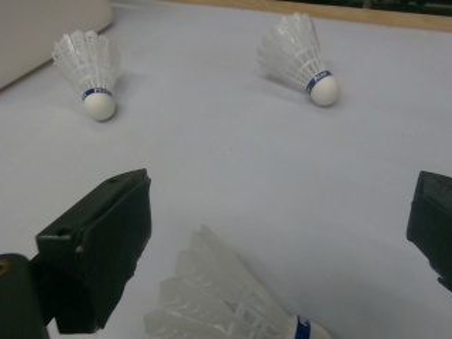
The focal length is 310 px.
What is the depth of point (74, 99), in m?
0.320
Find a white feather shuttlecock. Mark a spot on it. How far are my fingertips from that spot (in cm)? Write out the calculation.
Where the fingertips would meet: at (272, 192), depth ≈ 11.2 cm
White feather shuttlecock: at (288, 52), depth ≈ 26.9 cm
Ahead = object depth − fingertip depth = 26.9 − 11.2 = 15.7 cm
Right of the fingertips ≈ 2.8 cm
Down from the fingertips ≈ -11.1 cm
Total distance = √(ahead² + right² + down²) = √(15.7² + 2.8² + (-11.1)²) = 19.4 cm
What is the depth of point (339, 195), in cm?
21.4
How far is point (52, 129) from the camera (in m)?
0.291
